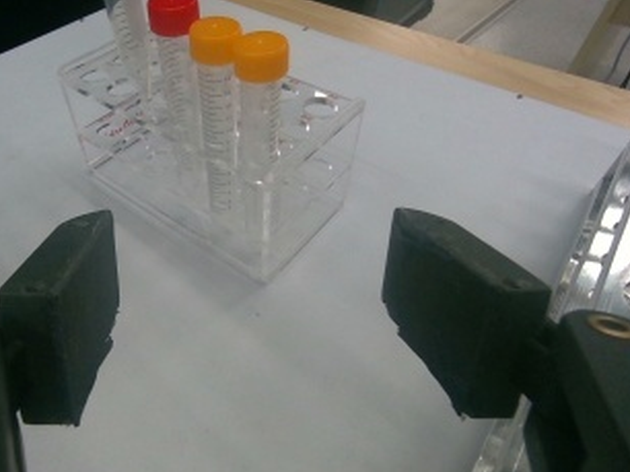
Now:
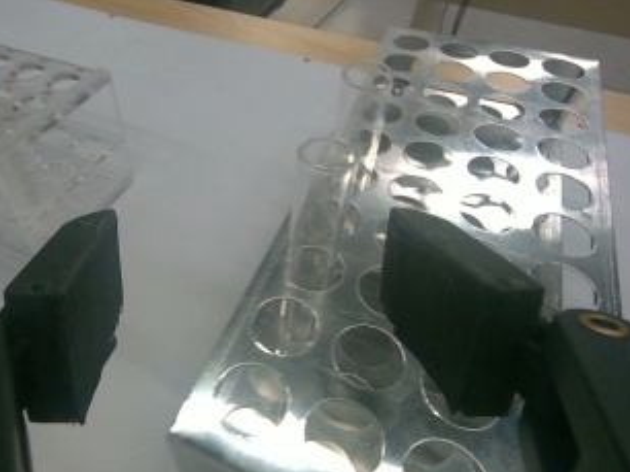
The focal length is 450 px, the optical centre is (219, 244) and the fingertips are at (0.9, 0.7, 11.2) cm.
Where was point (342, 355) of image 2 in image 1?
out of view
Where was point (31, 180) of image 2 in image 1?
[282, 201]
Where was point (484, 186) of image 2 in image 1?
out of view
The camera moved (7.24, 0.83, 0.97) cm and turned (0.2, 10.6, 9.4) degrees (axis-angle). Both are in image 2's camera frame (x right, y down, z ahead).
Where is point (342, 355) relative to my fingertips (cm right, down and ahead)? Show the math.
Same point in image 1: out of view, so can't triangulate
Estimated depth ≈ 12.0 cm
Right of the camera = (x - centre x) * depth / focal length = (342 - 219) * 12.0 / 450 = 3.3 cm
Down from the camera = (y - centre y) * depth / focal length = (355 - 244) * 12.0 / 450 = 3.0 cm
Offset = (right, down, depth) - fingertips = (3.3, 3.0, 12.0) - (0.9, 0.7, 11.2) = (2.4, 2.3, 0.8) cm
Between the fingers? no
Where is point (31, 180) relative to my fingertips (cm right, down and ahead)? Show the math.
Same point in image 1: (282, 201)
Lens distortion: small
Corrected for the turn = (282, 201) rotated by (-0.2, -10.6, -9.4) degrees = (191, 200)
Disparity in x = 191 - 31 = 160 px
Pixels from centre = 191 - 219 = -28 px
Depth = (focal length * move right - pixels from centre * move ahead) / disparity = (450 * 7.24 - (-28) * 0.97) / 160 = (3258 - (-27.16)) / 160 = 3285.16 / 160 = 20.5 cm
Right of the camera = (x - centre x) * depth / focal length = (31 - 219) * 20.5 / 450 = -8.6 cm
Down from the camera = (y - centre y) * depth / focal length = (180 - 244) * 20.5 / 450 = -2.9 cm
Offset = (right, down, depth) - fingertips = (-8.6, -2.9, 20.5) - (0.9, 0.7, 11.2) = (-9.5, -3.6, 9.3) cm
Between the fingers? no
